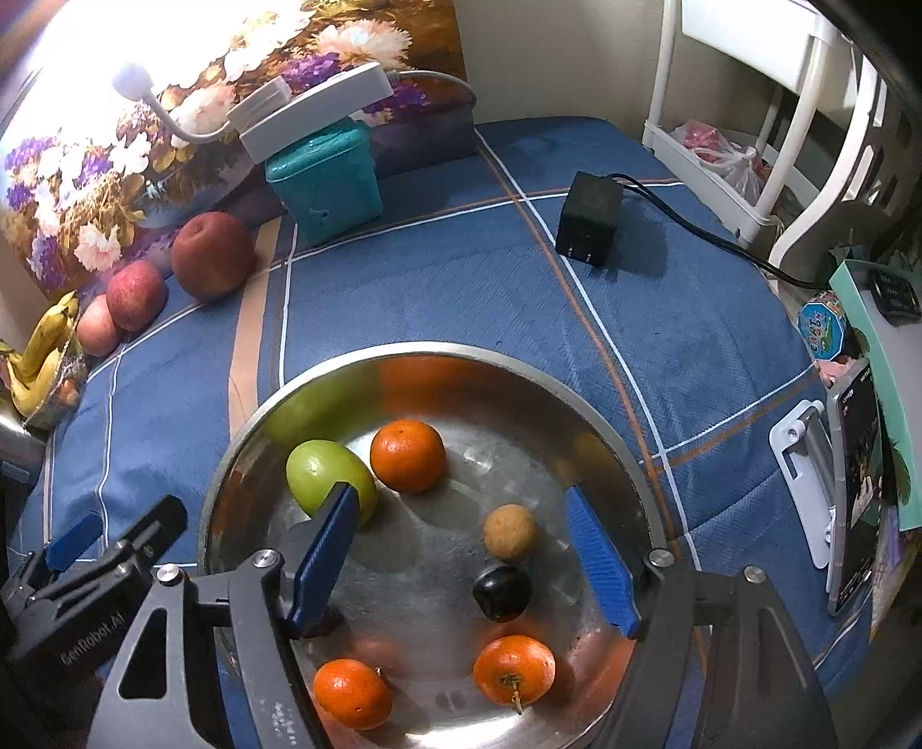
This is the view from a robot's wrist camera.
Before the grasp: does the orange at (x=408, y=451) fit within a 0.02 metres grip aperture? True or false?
False.

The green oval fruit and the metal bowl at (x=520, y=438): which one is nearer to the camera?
The green oval fruit.

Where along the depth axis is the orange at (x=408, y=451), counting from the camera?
0.152 metres.

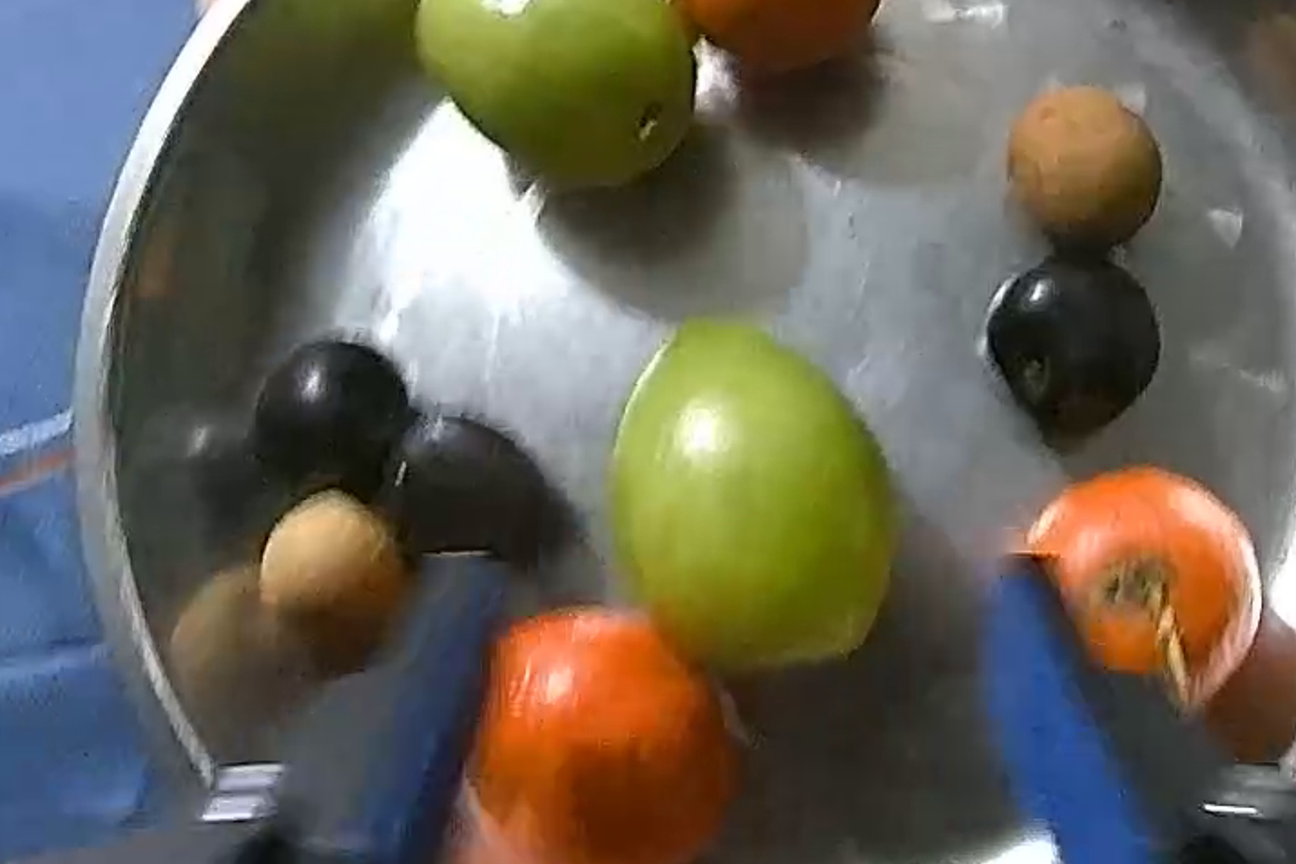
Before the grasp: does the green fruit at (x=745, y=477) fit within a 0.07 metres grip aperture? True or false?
True.

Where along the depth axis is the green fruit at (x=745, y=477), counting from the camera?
0.138 metres.

